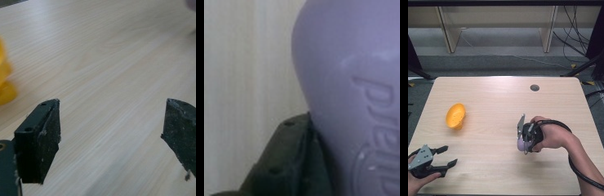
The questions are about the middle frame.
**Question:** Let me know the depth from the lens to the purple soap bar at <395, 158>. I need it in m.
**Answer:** 0.076 m.

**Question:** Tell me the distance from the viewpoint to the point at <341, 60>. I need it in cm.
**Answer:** 7.1 cm.

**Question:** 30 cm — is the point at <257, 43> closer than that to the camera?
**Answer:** Yes.

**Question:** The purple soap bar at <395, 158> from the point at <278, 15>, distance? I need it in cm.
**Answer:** 10.2 cm.

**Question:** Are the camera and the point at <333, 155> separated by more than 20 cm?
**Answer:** No.

